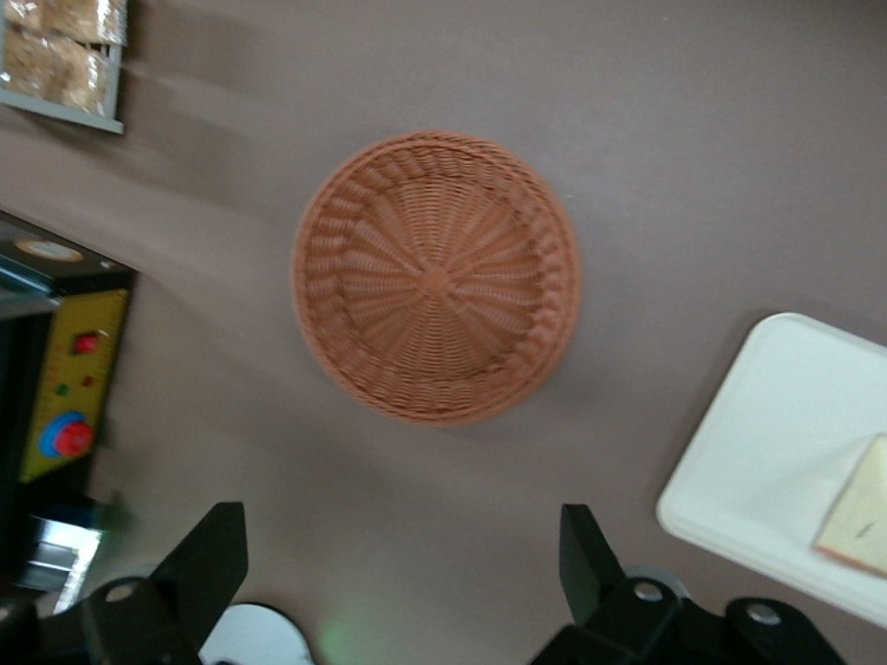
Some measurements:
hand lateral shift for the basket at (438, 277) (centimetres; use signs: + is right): 0.5
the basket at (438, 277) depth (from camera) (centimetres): 57.5
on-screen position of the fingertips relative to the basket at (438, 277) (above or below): below
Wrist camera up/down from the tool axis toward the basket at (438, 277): up
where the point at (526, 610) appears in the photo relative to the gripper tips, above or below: below
